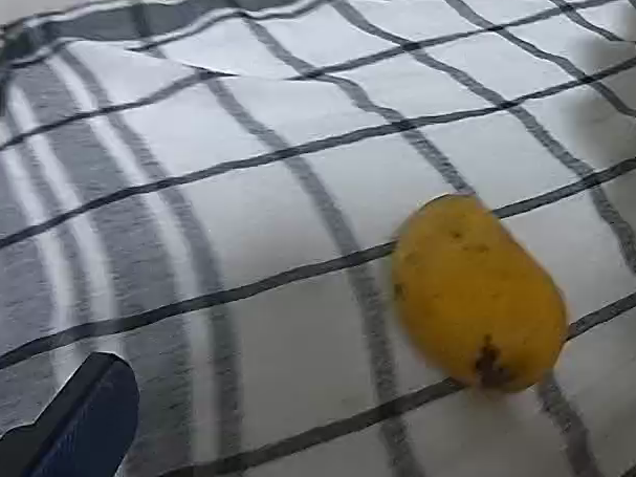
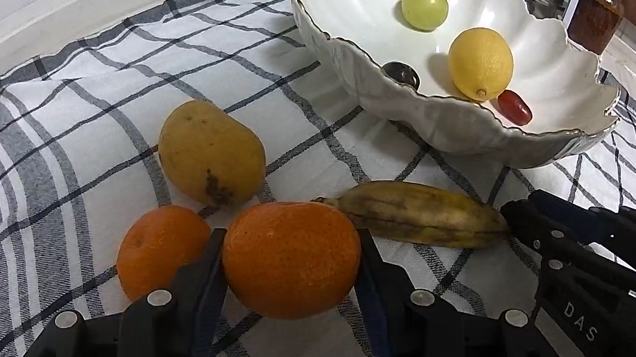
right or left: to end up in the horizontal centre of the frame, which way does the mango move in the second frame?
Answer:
right
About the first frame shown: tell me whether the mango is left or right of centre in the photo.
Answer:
right
